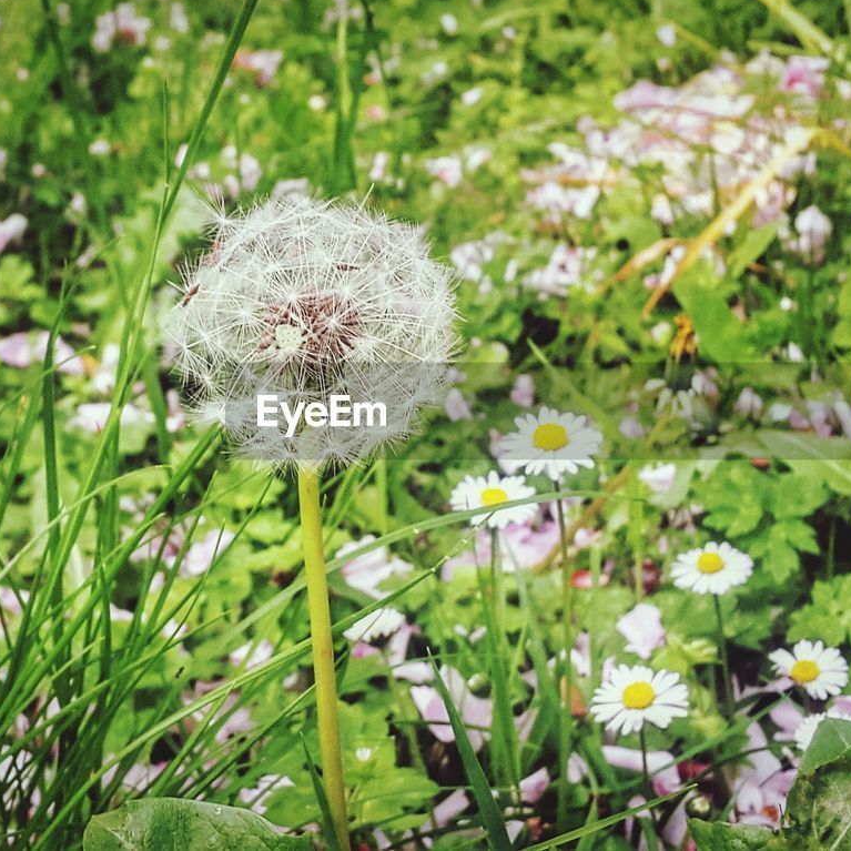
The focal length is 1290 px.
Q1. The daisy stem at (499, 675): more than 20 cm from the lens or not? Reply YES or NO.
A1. YES

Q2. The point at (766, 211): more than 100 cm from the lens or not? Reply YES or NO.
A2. NO

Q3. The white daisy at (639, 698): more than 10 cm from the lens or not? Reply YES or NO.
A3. YES

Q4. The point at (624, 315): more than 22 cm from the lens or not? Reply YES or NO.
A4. YES

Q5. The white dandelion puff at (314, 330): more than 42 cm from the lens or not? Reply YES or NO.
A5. NO

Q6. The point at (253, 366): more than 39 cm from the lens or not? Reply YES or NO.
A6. NO

